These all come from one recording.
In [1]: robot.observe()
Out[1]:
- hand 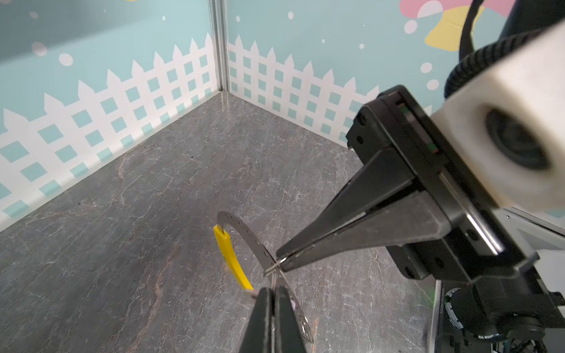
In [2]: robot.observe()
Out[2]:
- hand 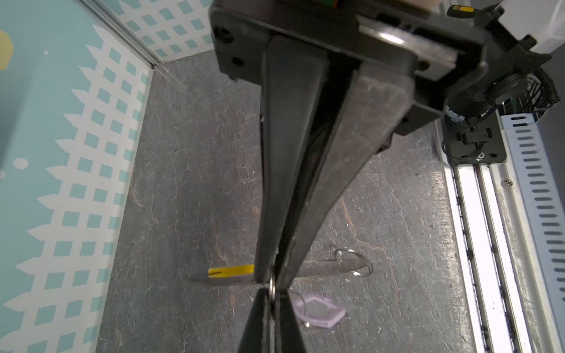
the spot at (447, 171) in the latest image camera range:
0.38 m.
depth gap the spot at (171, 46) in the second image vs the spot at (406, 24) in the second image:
0.60 m.
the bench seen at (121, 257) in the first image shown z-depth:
0.38 m.
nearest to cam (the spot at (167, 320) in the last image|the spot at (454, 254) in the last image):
The spot at (454, 254) in the last image.
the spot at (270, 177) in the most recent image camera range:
0.08 m.
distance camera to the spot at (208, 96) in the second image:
0.58 m.
